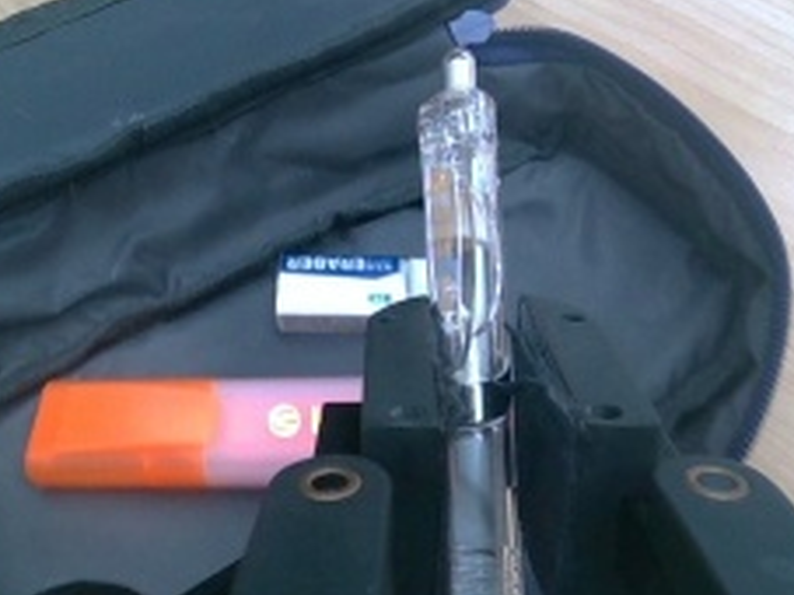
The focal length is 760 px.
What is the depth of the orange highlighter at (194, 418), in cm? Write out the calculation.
True size ≈ 2.4 cm
Edges: (194, 379), (194, 488)
Size in the image = 488 - 379 = 109 px
Depth = focal length × true size / size in the image = 760 × 2.4 / 109 = 16.7 cm
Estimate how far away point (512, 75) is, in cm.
21.9
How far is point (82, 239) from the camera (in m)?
0.19
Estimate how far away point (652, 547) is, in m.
0.07
